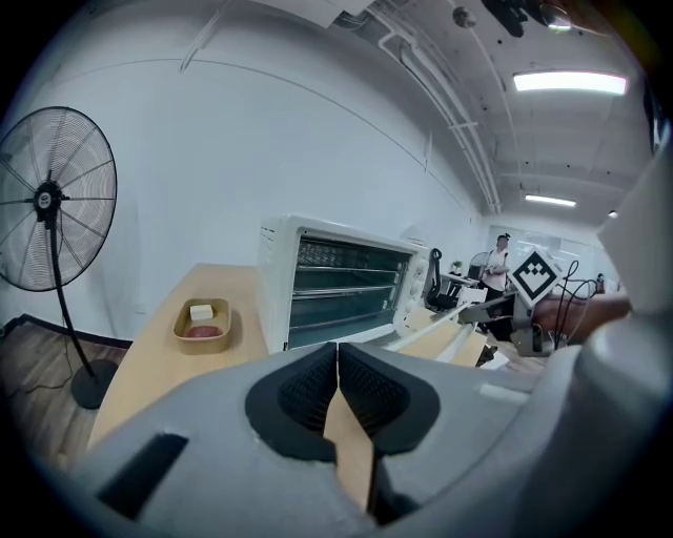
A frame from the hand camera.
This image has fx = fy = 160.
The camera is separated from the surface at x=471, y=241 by 126.8 inches.
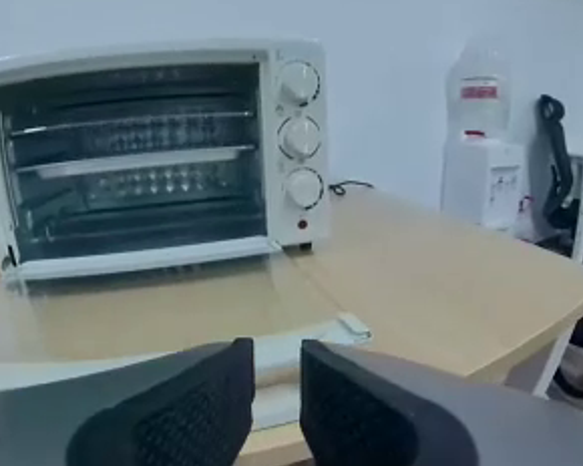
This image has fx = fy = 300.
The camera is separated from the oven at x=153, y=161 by 13.3 inches.
